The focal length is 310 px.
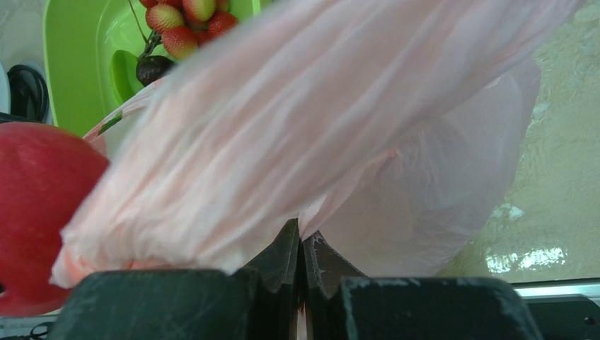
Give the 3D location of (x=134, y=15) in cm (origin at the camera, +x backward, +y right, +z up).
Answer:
(-46.8, -26.5, 24.5)

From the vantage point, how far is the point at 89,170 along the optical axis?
11.9 centimetres

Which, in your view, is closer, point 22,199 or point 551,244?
point 22,199

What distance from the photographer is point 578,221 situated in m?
0.25

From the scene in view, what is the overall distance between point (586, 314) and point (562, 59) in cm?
20.9

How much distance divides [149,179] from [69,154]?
3.3 centimetres

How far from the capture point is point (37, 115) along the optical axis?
575 millimetres

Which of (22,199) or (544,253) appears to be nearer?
(22,199)

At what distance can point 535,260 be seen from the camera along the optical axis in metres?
0.26

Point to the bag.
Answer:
(340, 127)

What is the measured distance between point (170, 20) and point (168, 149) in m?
0.30

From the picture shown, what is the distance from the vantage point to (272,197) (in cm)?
11.8

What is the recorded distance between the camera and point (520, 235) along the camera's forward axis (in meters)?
0.27

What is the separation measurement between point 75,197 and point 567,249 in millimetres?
339

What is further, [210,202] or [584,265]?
[584,265]

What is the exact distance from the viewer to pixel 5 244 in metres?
0.10

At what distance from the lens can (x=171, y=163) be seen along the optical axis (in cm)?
11.8

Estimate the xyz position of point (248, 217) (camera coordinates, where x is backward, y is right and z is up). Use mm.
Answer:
(-117, -22, -16)
